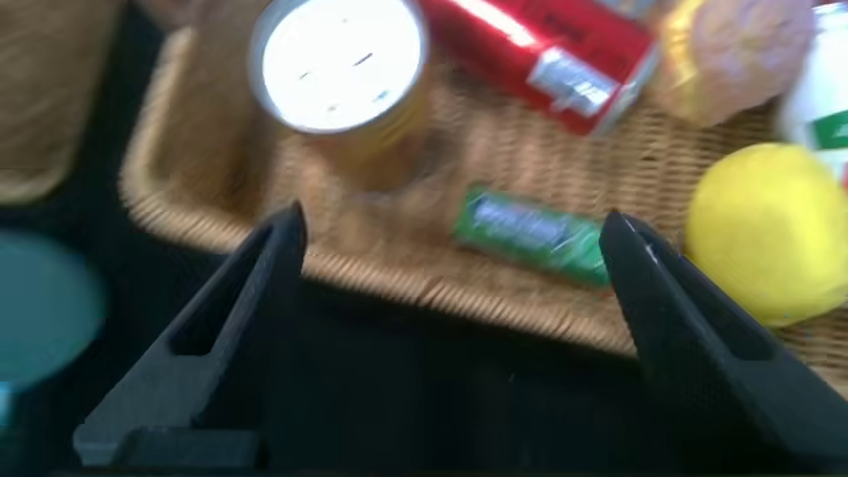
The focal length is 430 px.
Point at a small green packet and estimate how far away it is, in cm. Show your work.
Location: (531, 232)
Edge pixels: (528, 266), (546, 206)
Span in pixels = √((546 − 528)² + (266 − 206)²) = 63 px
True span ≈ 3.1 cm
Distance = focal length × true span ÷ span in pixels = 430 × 3.1 ÷ 63 = 21.2 cm
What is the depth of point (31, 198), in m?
0.243
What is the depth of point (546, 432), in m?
0.228
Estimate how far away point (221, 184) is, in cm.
22.7
